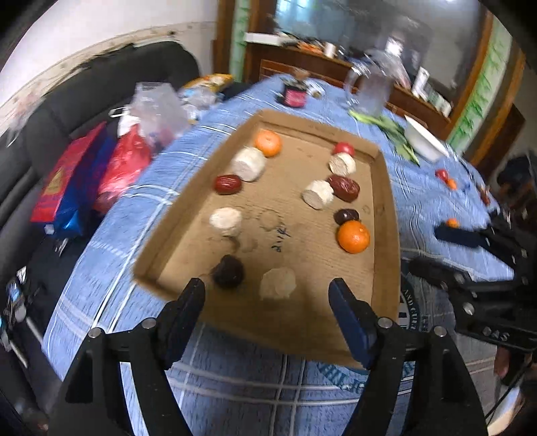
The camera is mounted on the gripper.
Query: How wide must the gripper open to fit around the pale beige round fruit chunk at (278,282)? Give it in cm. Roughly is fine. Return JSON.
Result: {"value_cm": 3}
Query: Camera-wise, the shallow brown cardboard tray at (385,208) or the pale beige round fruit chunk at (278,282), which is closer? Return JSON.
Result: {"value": "pale beige round fruit chunk"}
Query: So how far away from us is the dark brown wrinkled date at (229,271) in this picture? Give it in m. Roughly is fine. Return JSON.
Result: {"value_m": 0.15}
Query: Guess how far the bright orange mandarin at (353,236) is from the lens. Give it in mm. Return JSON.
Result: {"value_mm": 184}
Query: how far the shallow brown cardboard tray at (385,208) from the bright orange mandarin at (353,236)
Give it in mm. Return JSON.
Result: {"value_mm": 77}
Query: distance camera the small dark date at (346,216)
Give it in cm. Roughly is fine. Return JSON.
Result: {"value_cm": 21}
